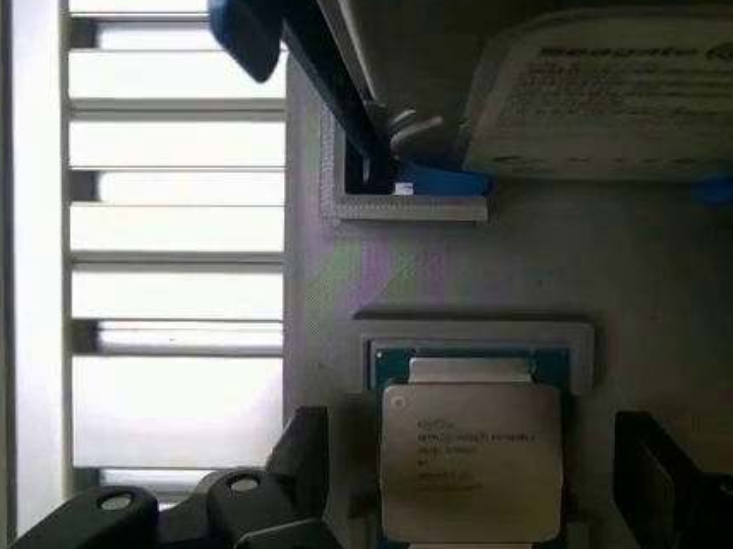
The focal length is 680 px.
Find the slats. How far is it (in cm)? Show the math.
Position in the image: (161, 158)
Edge pixels: (72, 197), (281, 197)
Size in pixels = 281 - 72 = 209 px
Actual size ≈ 5.7 cm
Distance from the camera = focal length × actual size / size in pixels = 680 × 5.7 / 209 = 18.5 cm
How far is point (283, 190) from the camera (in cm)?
17.7
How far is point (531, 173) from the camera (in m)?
0.15
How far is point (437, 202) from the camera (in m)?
0.13
